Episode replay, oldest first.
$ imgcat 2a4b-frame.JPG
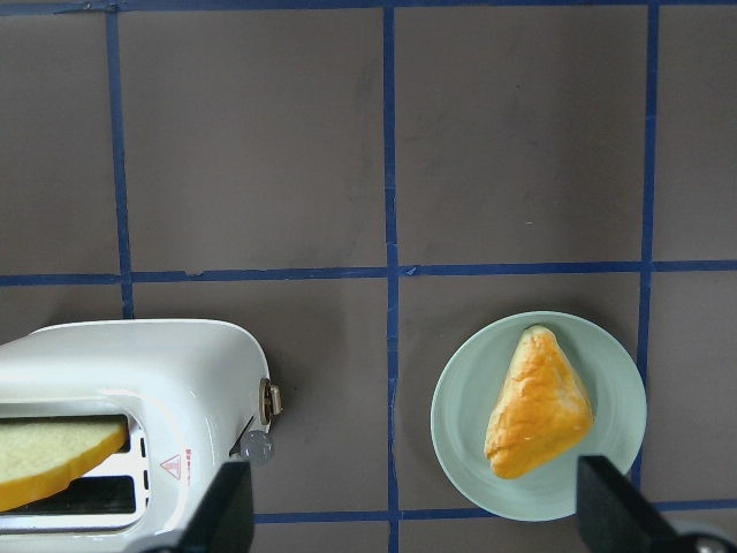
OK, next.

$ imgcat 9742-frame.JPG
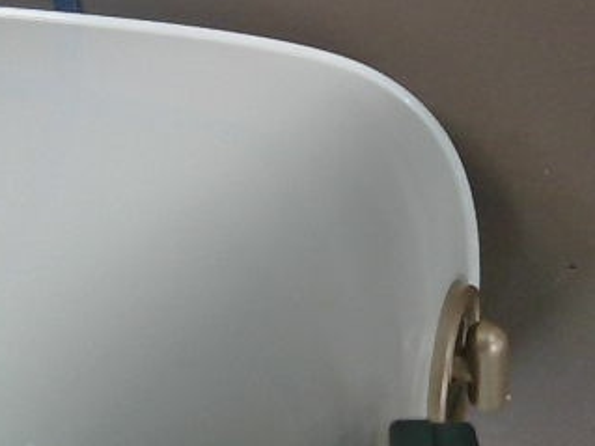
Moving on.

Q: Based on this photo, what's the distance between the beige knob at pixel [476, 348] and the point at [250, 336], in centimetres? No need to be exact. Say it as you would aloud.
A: seven centimetres
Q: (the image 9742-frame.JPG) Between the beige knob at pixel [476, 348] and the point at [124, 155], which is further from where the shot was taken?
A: the beige knob at pixel [476, 348]
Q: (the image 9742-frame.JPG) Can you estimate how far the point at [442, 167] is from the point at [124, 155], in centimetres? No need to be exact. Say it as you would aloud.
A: nine centimetres
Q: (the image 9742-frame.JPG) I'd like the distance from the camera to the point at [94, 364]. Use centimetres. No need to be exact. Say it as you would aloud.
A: twelve centimetres
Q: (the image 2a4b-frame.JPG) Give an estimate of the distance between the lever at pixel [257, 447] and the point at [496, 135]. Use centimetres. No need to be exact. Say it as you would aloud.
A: thirty-three centimetres
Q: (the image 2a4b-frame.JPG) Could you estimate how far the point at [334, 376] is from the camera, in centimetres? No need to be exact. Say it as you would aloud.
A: fifty centimetres
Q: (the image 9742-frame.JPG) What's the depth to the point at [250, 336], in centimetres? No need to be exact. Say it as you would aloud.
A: fourteen centimetres
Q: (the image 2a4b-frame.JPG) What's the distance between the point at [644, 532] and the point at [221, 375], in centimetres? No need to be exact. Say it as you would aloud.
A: thirty-two centimetres
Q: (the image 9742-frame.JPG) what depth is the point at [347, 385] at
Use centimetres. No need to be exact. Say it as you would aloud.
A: sixteen centimetres
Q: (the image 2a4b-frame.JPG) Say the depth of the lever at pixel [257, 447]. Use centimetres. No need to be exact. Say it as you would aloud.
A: thirty-six centimetres
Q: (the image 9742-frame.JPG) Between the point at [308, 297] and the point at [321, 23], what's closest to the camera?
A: the point at [308, 297]
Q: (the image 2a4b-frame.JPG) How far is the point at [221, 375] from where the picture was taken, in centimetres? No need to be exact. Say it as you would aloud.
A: thirty-nine centimetres
